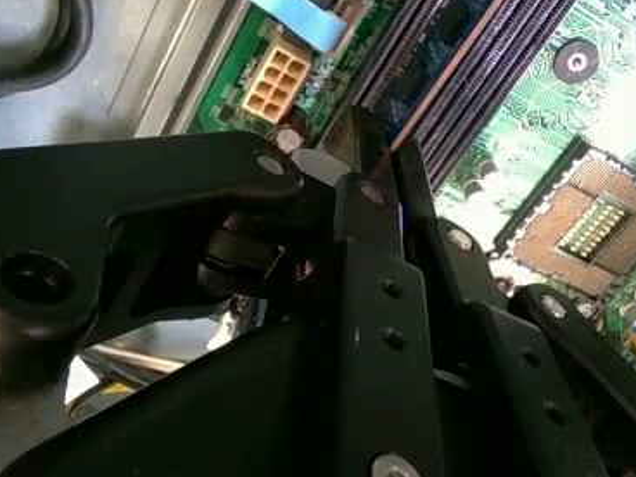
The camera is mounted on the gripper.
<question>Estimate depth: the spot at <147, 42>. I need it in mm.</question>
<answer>roughly 184 mm</answer>
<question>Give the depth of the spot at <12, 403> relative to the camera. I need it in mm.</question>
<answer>roughly 70 mm</answer>
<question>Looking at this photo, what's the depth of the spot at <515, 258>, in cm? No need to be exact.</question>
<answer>roughly 21 cm</answer>
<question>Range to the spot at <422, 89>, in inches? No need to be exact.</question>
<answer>roughly 7 in</answer>
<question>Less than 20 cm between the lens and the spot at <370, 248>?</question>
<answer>yes</answer>
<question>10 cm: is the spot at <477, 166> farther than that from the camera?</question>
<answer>yes</answer>
